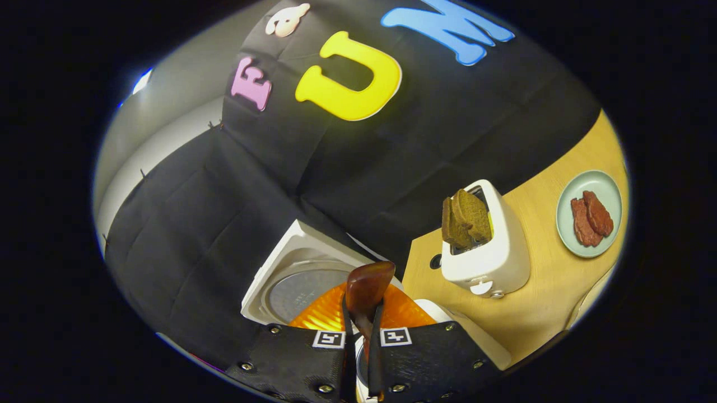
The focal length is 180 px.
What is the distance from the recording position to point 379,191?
0.596 metres

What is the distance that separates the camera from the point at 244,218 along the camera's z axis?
755 mm

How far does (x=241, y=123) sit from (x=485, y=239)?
0.957 meters

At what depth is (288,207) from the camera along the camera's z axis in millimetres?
719

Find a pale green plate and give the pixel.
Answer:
[567, 224]

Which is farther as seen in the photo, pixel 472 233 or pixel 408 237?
pixel 408 237

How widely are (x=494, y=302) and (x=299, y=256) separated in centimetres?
36.0

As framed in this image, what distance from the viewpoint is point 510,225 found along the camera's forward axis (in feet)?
0.644

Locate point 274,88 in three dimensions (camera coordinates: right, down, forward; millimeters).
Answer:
(-307, -478, 466)

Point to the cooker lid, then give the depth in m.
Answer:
(302, 285), 0.195 m

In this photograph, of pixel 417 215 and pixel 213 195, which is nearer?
pixel 417 215

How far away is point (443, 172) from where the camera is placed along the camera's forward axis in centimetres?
46.5

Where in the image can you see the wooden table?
[538,302]

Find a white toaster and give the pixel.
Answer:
[493, 257]

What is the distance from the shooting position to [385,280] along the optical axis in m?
0.087

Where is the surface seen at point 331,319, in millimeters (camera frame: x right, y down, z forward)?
(-15, 69, 77)

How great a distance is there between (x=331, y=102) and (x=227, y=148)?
642mm

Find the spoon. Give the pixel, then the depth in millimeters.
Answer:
[367, 285], 85 millimeters

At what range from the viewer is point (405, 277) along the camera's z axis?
0.498m

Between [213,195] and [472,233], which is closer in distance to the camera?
[472,233]

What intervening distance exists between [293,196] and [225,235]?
1.341 feet

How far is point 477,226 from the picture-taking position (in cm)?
22.1
